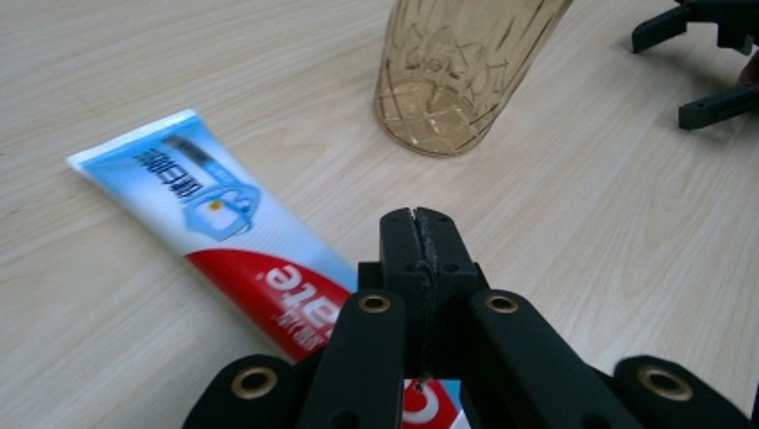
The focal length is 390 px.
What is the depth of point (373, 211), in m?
0.196
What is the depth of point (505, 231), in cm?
20.6
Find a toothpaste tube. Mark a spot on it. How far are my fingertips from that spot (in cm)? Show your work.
Where the fingertips would meet: at (412, 240), depth ≈ 11.4 cm
Toothpaste tube: at (165, 168), depth ≈ 16.4 cm
Forward = object depth - fingertip depth = 16.4 - 11.4 = 5.0 cm
Right of the fingertips ≈ -10.0 cm
Down from the fingertips ≈ -2.7 cm
Straight-line distance = sqrt(forward^2 + right^2 + down^2) = sqrt(5.0^2 + (-10.0)^2 + (-2.7)^2) = 11.5 cm
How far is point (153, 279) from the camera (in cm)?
15.5
